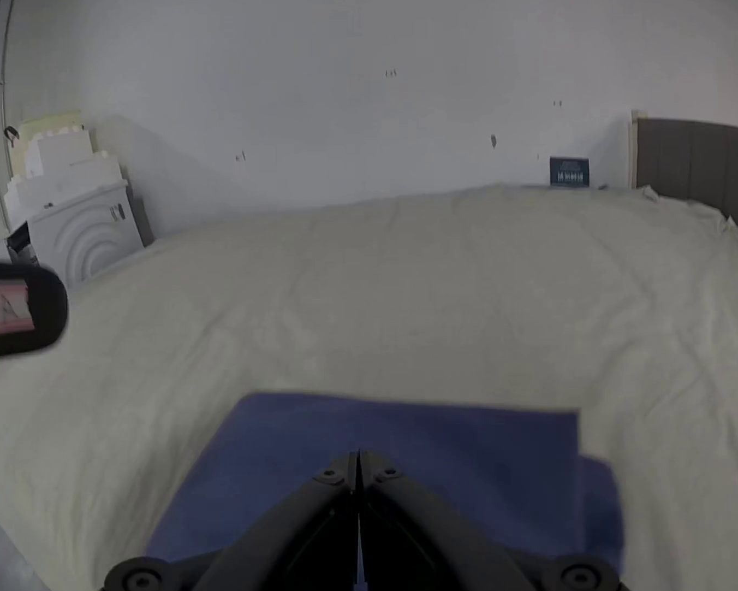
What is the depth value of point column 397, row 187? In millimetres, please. Maybe 1121 millimetres.
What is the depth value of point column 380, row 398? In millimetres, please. Maybe 227 millimetres.
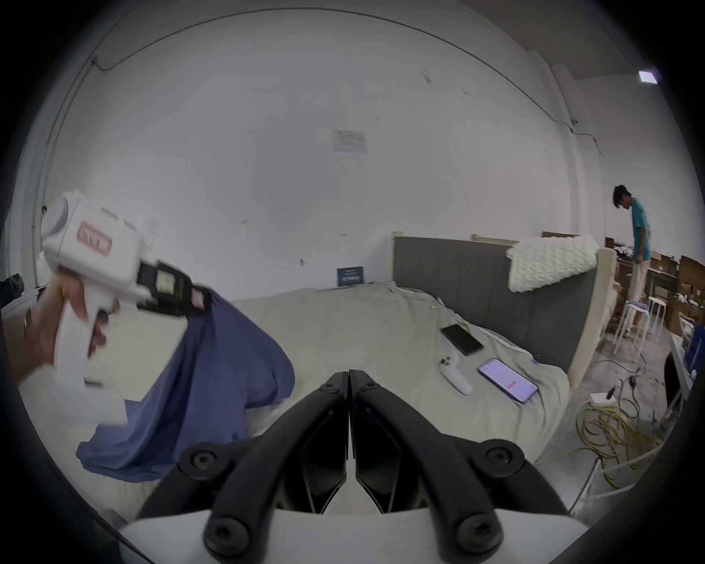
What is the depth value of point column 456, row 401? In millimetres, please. Maybe 371 millimetres.
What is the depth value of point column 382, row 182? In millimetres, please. Maybe 1292 millimetres.
